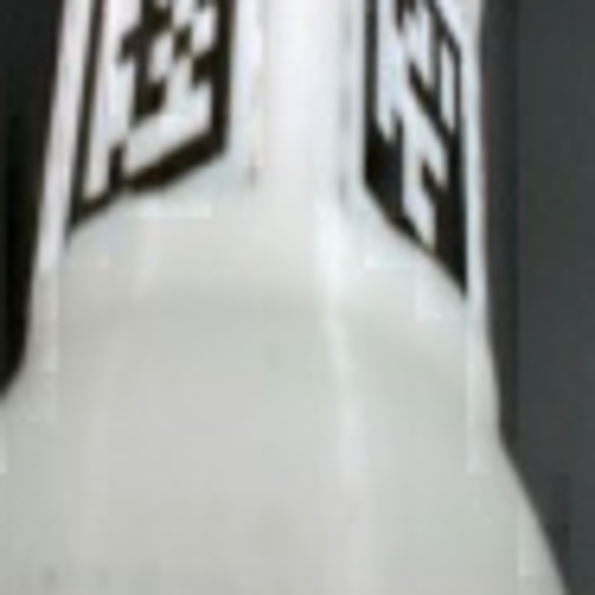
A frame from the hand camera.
more distant of the spot at (169, 118) / the spot at (329, 508) - the spot at (169, 118)
the spot at (406, 137) distance from lens - 3.8 in
3D distance between the spot at (28, 22) and the spot at (406, 137) - 2.5 in
